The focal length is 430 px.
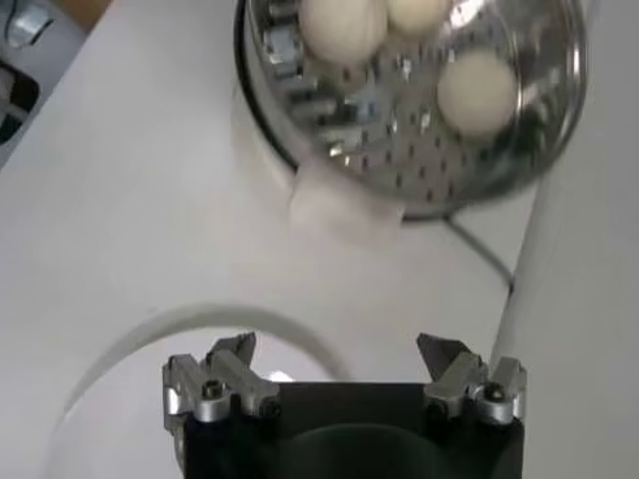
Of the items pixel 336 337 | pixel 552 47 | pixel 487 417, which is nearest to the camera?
pixel 487 417

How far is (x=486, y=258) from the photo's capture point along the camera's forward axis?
568 mm

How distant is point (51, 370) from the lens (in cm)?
41.0

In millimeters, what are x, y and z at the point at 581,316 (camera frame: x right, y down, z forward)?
(304, 90, 492)

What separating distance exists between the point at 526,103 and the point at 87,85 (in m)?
0.450

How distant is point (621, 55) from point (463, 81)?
384 millimetres

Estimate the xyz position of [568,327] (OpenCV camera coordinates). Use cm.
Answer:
(28.7, 10.1, 48.9)

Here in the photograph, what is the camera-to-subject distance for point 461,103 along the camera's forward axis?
1.245 feet

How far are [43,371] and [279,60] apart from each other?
0.367 meters

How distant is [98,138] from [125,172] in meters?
0.046

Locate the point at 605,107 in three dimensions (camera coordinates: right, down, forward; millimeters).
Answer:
(389, -179, 575)

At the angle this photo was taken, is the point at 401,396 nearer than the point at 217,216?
Yes

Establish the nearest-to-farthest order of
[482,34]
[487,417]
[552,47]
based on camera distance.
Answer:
[487,417] < [552,47] < [482,34]

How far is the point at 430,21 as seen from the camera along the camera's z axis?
37.9cm

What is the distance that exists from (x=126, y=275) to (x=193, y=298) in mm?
72

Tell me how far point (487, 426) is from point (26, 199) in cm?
46.2

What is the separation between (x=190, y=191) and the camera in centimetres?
47.3

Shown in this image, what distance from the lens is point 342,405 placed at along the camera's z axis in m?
0.153

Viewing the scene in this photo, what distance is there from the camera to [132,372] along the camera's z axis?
414 millimetres

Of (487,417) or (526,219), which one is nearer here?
(487,417)

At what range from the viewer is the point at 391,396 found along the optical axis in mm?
157

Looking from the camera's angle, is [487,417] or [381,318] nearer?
[487,417]

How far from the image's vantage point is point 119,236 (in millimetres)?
445
